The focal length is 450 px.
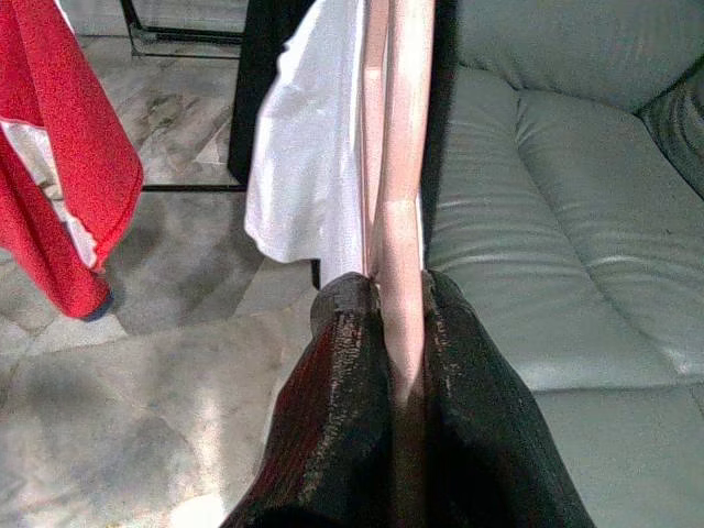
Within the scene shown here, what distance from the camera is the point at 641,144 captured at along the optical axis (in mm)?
815

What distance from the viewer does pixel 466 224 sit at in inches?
22.06

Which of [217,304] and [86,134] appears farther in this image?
[217,304]

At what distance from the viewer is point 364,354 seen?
65 mm

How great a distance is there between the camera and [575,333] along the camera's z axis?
1.634 ft

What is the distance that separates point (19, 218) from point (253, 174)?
0.273 m

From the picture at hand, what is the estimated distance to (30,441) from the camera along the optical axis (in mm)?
690

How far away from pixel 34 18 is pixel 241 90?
385 mm

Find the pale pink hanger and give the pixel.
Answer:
[398,164]

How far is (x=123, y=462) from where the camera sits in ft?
2.266

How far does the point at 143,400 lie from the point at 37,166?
446 millimetres

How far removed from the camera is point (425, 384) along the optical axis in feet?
0.222

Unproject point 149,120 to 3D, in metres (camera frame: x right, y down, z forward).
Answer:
(-0.580, -0.385, 1.247)

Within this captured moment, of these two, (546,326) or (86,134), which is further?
(546,326)

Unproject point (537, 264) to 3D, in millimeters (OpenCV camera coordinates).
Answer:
(226, 9, 552)

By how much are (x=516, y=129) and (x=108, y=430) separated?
2.787 feet

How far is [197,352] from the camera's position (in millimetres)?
823

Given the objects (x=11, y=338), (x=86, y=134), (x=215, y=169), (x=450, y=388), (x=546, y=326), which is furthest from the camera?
(x=215, y=169)
